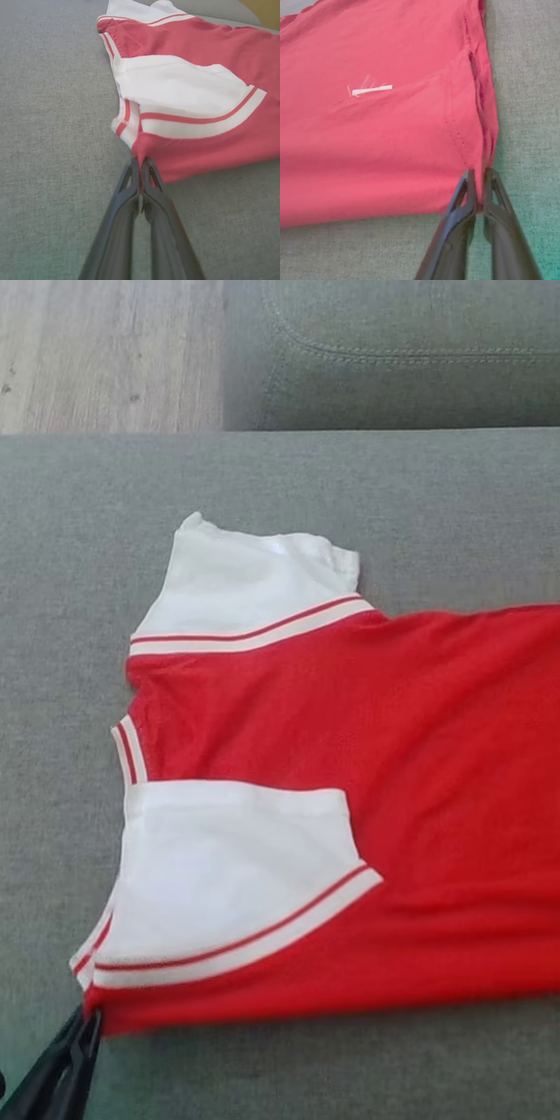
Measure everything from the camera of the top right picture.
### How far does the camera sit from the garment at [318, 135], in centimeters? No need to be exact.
~16 centimeters

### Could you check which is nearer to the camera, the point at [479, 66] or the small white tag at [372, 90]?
the point at [479, 66]

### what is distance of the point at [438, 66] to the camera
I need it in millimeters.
~160 millimeters

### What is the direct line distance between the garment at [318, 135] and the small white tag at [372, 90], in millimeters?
~45 millimeters

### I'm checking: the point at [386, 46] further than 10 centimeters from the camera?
yes

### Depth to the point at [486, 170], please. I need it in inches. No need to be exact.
~4 inches

